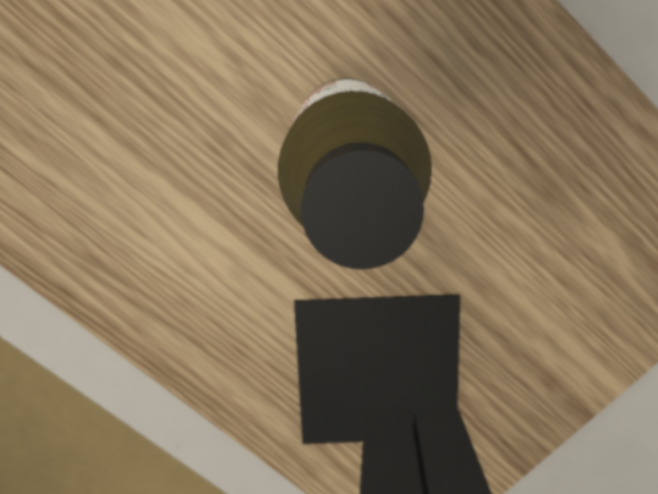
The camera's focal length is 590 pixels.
Input: If I'm looking through this camera, how far away is the tile at 373,360? Report lengths in cm. Tell me briefly.
Output: The camera is 33.2 cm from the tile at 373,360.
Input: i need the depth for the bottle at 357,179
Report lengths in cm. Tell me briefly.
Output: 14.1 cm, roughly.
Input: How far would I have to move to get from the tile at 373,360 to the bottle at 357,179 in a straight line? Report lengths in cm. Tell me briefly.
Output: ~20.7 cm
Input: For my depth test, please say which of the spot at 648,280 and the spot at 15,372 is the farther object. Tell me briefly.
Output: The spot at 15,372 is deeper.
Input: What's the distance from my viewpoint to the spot at 142,220? Report lengths in cm. Tell me briefly.
Output: 30.9 cm, roughly.
